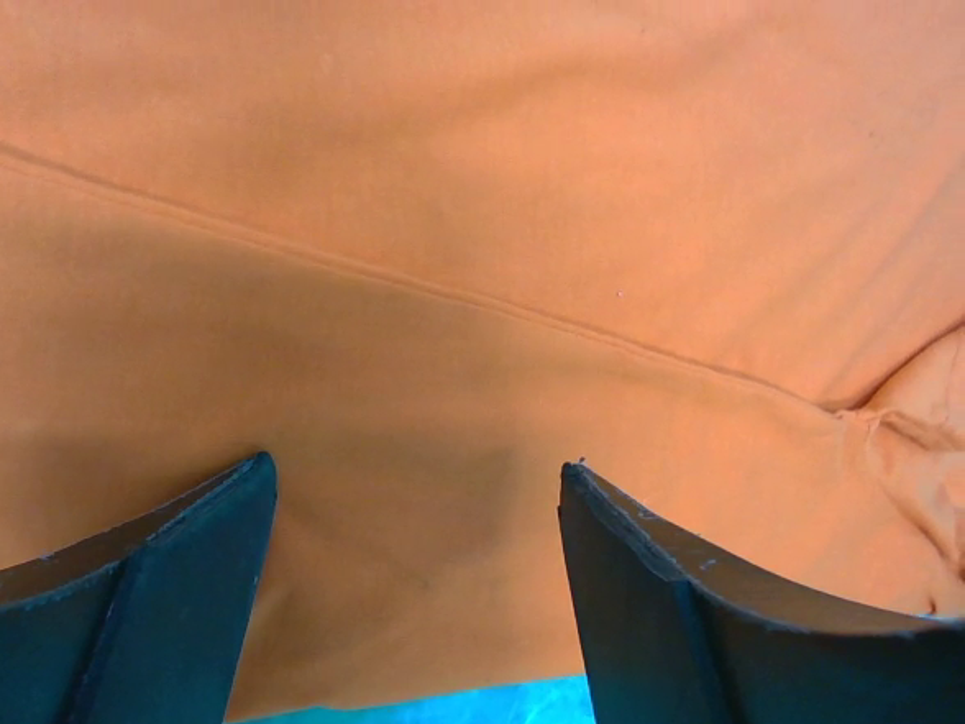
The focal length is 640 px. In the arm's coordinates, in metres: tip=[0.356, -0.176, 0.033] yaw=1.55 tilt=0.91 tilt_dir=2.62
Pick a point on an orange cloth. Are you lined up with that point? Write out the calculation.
Orange cloth: pixel (434, 253)
Where the gripper would land if lowered vertically: (374, 458)
Error right in the picture ≈ 0.017 m
Error up in the picture ≈ 0.052 m
Picture right, in the arm's axes = (cos(yaw), sin(yaw)) = (cos(1.55), sin(1.55)) = (0.021, 1.000)
Picture up, in the arm's axes = (-sin(yaw), cos(yaw)) = (-1.000, 0.021)
Move = error right · picture right + error up · picture up = 0.017 · (0.021, 1.000) + 0.052 · (-1.000, 0.021) = (-0.052, 0.018) m
Target = tip + move = (0.356, -0.176) + (-0.052, 0.018) = (0.304, -0.158) m
Distance to move = √((-0.052)² + 0.018²) = 0.055 m
Lined up (within 0.02 m)? 0.055 ≥ 0.02, so no
